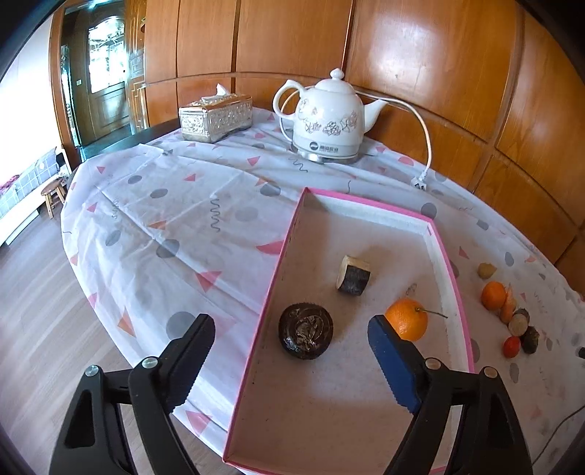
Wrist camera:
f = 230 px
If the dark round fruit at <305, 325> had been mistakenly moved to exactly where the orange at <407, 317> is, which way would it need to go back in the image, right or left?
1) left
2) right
1) left
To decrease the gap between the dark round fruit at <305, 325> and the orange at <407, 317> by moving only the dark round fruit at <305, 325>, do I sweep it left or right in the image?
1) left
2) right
2) right
